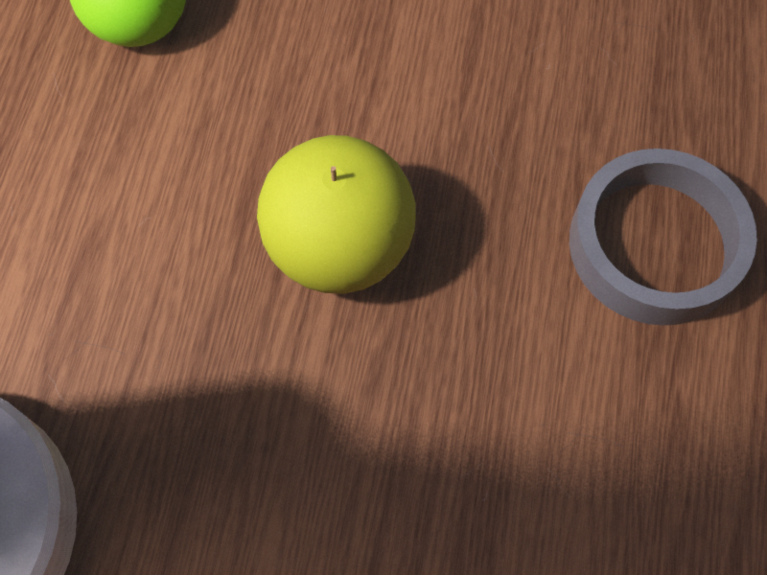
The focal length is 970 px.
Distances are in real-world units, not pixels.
straight-line distance point (444, 544) to point (44, 551): 18.4 cm.
point (44, 551) distance from viewpoint: 43.1 cm.
range point (31, 227) to point (366, 133): 19.3 cm.
estimated depth of point (659, 149): 52.5 cm.
point (31, 227) distance from viewpoint: 53.0 cm.
point (366, 133) z distance from camera: 55.5 cm.
